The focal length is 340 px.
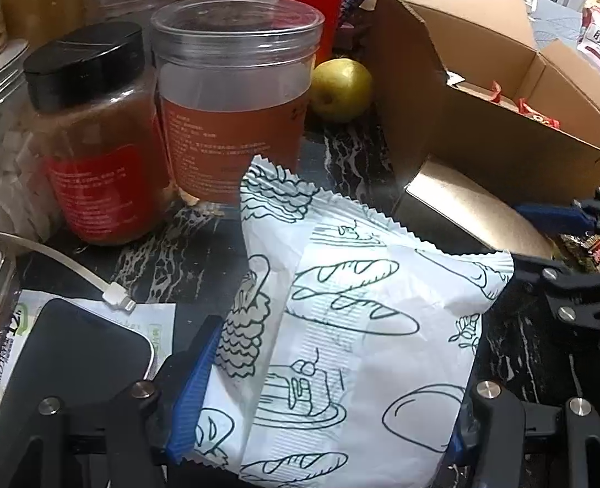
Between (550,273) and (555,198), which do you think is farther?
(555,198)

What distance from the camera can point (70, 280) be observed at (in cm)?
15.3

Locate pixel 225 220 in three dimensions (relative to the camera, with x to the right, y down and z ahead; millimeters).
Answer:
(-44, -14, 194)

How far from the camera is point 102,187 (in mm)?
138

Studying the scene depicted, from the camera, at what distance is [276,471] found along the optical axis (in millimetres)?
66

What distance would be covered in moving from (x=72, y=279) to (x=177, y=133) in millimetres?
98

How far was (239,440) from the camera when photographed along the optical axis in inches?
2.76

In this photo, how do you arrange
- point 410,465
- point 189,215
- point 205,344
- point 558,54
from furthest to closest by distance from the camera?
point 558,54 → point 189,215 → point 205,344 → point 410,465

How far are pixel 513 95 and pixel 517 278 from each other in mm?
377

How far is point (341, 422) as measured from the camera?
69mm

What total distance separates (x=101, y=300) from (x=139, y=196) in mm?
57

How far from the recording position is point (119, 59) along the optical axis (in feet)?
0.353

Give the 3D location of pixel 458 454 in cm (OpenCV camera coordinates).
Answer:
(3.6, 4.9, 6.1)

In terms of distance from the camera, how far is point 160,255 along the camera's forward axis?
0.174 metres

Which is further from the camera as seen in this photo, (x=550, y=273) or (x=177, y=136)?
(x=177, y=136)

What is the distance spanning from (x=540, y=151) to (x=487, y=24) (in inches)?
10.01

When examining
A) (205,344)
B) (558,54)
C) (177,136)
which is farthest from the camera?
(558,54)

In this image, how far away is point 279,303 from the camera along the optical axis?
3.19 inches

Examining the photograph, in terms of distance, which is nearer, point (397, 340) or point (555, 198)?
point (397, 340)

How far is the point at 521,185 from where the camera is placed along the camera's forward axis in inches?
8.03

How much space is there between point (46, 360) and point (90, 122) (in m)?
0.109

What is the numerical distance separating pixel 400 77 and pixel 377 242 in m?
0.193

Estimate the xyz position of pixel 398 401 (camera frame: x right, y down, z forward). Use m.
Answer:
(0.022, 0.036, 0.069)
